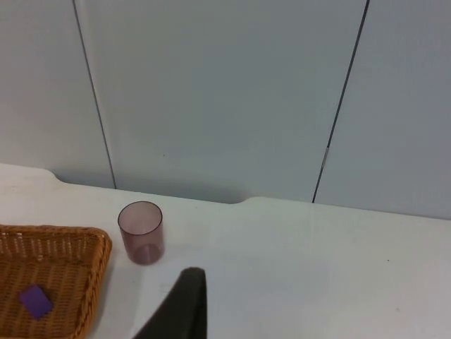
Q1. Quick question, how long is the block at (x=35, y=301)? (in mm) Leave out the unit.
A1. 47

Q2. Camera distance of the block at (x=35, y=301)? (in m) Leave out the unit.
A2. 0.633

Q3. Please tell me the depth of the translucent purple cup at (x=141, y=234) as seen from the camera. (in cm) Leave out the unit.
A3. 63.9

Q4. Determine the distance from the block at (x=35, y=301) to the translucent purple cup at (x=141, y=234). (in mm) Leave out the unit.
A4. 181

